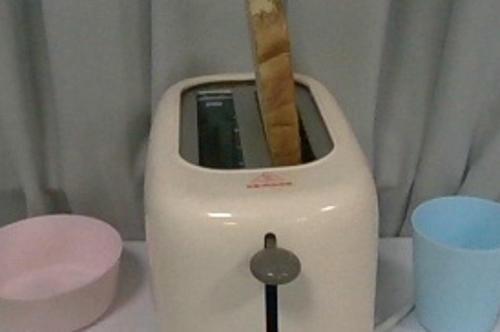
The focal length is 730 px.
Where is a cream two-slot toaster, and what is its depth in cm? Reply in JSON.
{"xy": [263, 250], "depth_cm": 36.0}
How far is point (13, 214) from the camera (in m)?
0.628
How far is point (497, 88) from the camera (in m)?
0.555
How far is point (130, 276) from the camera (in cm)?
60.5
